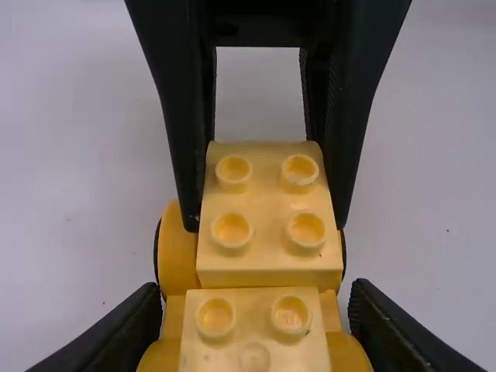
> Teleop here, how wide is the block seen at x=267, y=234 so I can set the jaws?
That'd be about 0.032 m.
> Depth estimate for the block seen at x=267, y=234, please.
That's 0.070 m.
